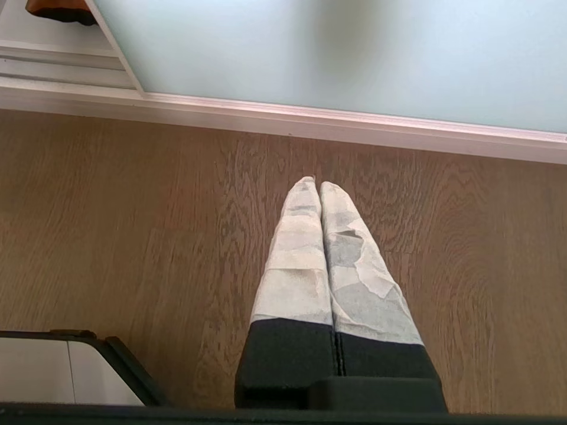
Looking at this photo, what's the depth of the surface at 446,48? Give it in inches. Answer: 22.4 inches
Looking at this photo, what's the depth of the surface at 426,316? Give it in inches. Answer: 29.0 inches
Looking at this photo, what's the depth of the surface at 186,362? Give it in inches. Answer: 27.3 inches
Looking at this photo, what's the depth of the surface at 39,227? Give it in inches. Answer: 29.8 inches
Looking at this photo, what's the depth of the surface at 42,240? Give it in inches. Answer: 29.5 inches
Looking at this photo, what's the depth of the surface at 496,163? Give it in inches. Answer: 32.8 inches
